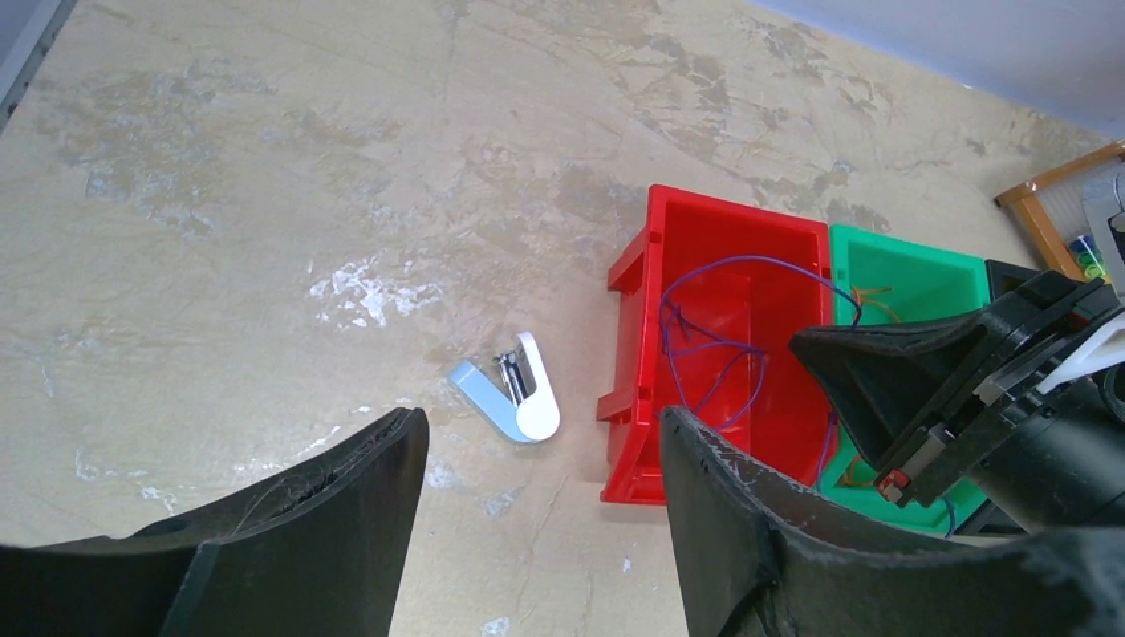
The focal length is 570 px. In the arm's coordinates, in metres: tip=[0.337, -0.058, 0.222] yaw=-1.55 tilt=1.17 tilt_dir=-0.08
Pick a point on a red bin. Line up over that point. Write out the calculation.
Red bin: pixel (755, 299)
Where the gripper would land: (471, 474)
Gap right in the picture ≈ 0.194 m
Gap up in the picture ≈ 0.125 m
Picture right, in the arm's axes = (cos(yaw), sin(yaw)) = (cos(-1.55), sin(-1.55)) = (0.021, -1.000)
Picture up, in the arm's axes = (-sin(yaw), cos(yaw)) = (1.000, 0.021)
Move = gap right × picture right + gap up × picture up = 0.194 × (0.021, -1.000) + 0.125 × (1.000, 0.021) = (0.129, -0.191) m
Goal = tip + move = (0.337, -0.058) + (0.129, -0.191) = (0.466, -0.249) m
Distance to move = √(0.129² + (-0.191)²) = 0.230 m
Lined up before the move (within 0.02 m)? 0.230 ≥ 0.02, so no
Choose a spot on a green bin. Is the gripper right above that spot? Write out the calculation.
Green bin: pixel (920, 282)
Where the gripper would land: (471, 474)
Gap right in the picture ≈ 0.300 m
Gap up in the picture ≈ 0.133 m
Picture right, in the arm's axes = (cos(yaw), sin(yaw)) = (cos(-1.55), sin(-1.55)) = (0.021, -1.000)
Picture up, in the arm's axes = (-sin(yaw), cos(yaw)) = (1.000, 0.021)
Move = gap right × picture right + gap up × picture up = 0.300 × (0.021, -1.000) + 0.133 × (1.000, 0.021) = (0.139, -0.297) m
Goal = tip + move = (0.337, -0.058) + (0.139, -0.297) = (0.476, -0.355) m
Distance to move = √(0.139² + (-0.297)²) = 0.328 m
Lined up (within 0.02 m)? 0.328 ≥ 0.02, so no
